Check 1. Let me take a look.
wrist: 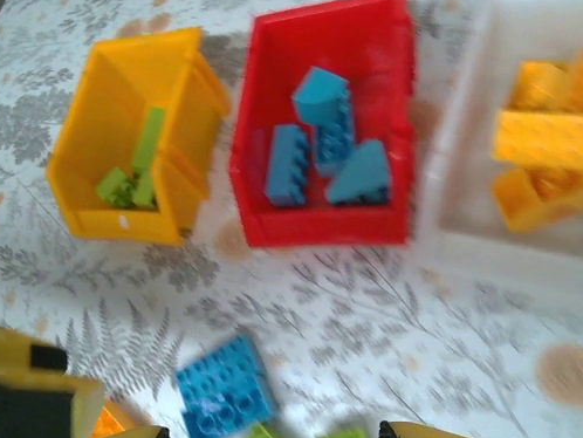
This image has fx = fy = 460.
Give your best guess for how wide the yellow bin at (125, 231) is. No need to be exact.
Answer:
13 cm
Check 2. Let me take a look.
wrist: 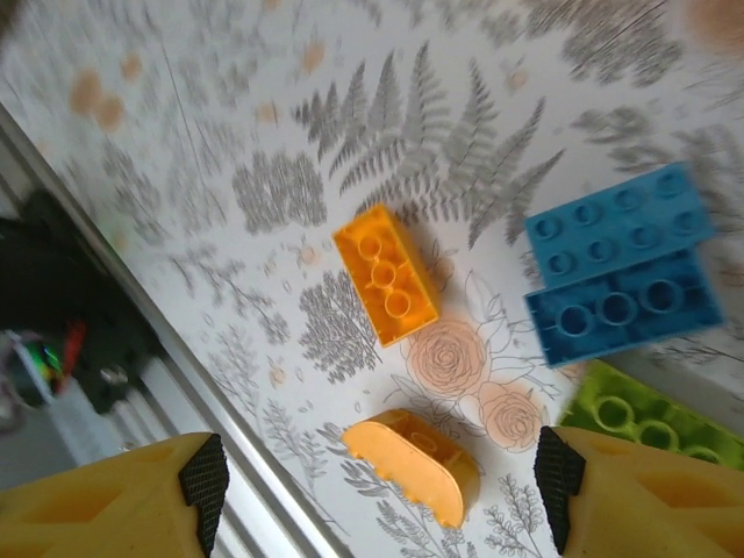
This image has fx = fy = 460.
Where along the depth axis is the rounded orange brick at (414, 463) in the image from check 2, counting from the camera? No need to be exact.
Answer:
19 cm
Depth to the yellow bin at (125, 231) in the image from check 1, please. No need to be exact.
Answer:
40 cm
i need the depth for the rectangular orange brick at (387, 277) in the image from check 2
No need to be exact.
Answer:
22 cm
